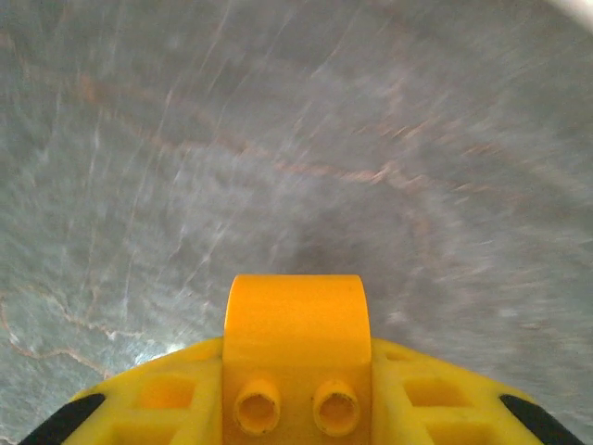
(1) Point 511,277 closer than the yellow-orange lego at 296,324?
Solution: no
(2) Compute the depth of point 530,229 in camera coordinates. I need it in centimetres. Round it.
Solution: 13 cm
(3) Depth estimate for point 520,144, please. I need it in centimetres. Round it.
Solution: 13 cm
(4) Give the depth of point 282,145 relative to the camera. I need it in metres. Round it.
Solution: 0.14 m
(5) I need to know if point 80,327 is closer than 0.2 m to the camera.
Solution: yes
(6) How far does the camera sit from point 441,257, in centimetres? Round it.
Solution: 13 cm
